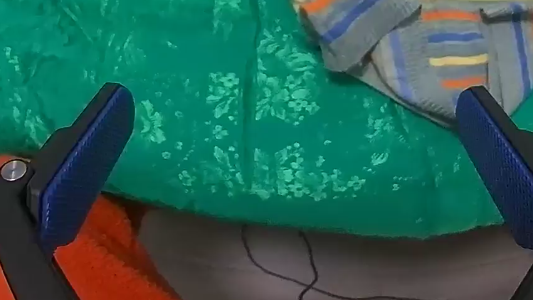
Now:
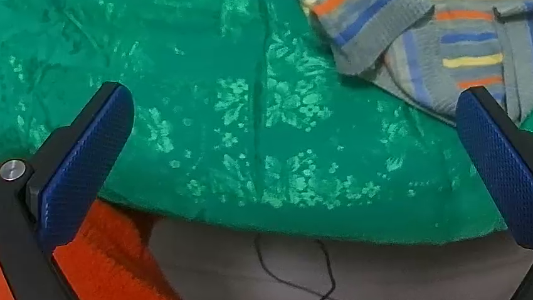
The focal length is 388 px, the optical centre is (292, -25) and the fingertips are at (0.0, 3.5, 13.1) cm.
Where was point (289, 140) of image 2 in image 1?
[278, 134]
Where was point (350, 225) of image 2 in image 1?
[335, 217]
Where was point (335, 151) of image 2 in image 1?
[322, 145]
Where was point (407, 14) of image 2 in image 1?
[395, 13]
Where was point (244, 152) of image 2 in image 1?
[234, 144]
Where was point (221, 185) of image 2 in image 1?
[211, 176]
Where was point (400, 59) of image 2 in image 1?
[386, 58]
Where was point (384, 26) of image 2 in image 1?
[371, 25]
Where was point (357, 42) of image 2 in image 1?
[345, 40]
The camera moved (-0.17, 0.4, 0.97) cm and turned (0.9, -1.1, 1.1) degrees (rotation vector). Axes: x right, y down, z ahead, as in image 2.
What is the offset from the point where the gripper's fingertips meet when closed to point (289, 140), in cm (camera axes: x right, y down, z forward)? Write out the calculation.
Match in image 1: (278, 134)
Lens distortion: too large to triangulate
Depth by eye ≈ 31.7 cm
Right of the camera ≈ -0.2 cm
Down from the camera ≈ 14.5 cm
From the fingertips = (right, down, depth) - fingertips = (-0.2, 14.5, 31.7) - (0.0, 3.5, 13.1) = (-0.2, 11.0, 18.6) cm
Between the fingers? no
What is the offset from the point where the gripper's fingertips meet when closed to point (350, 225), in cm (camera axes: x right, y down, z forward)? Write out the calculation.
Match in image 1: (335, 217)
Lens distortion: too large to triangulate
Depth by eye ≈ 28.1 cm
Right of the camera ≈ 5.0 cm
Down from the camera ≈ 21.6 cm
From the fingertips = (right, down, depth) - fingertips = (5.0, 21.6, 28.1) - (0.0, 3.5, 13.1) = (5.0, 18.1, 15.0) cm
Between the fingers? no
